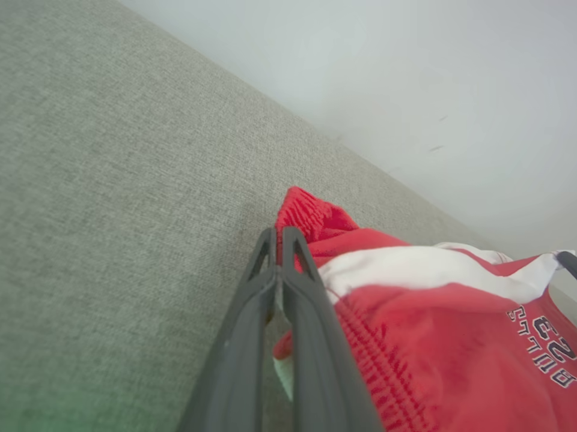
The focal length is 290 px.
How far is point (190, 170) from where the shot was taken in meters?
0.14

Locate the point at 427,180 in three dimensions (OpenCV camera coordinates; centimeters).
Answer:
(21.6, -5.5, 46.0)

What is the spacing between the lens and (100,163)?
0.11 metres

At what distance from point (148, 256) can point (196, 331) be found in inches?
1.26

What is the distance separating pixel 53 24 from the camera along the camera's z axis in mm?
140

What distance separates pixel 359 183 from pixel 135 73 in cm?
17.5

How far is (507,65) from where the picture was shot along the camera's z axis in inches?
13.29

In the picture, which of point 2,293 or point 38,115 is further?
point 38,115

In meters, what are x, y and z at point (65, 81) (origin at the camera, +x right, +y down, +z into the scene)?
(-0.099, -0.060, 0.123)

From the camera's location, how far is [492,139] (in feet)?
1.33

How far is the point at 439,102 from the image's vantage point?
374mm

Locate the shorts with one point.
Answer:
(460, 342)

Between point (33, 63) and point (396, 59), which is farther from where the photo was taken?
point (396, 59)

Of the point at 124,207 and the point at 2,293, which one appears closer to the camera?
the point at 2,293

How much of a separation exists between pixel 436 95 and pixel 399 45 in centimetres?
8.2

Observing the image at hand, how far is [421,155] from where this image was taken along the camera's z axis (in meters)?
0.43

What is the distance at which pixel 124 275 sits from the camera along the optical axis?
3.67 inches

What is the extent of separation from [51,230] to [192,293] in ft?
0.16
